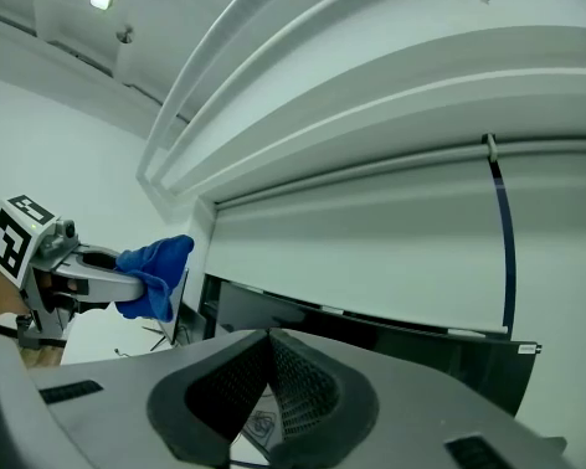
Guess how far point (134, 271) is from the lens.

From the viewpoint of this photo, point (134, 271) is 0.165 meters away.

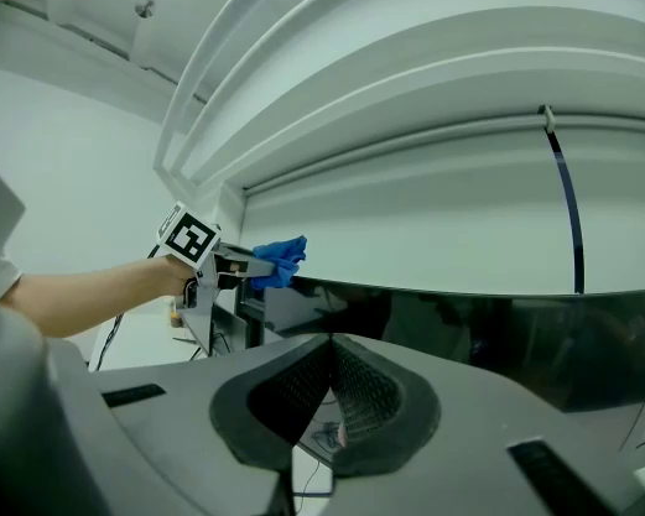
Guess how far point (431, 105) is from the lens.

From the viewpoint of this photo, point (431, 105) is 0.476 meters away.

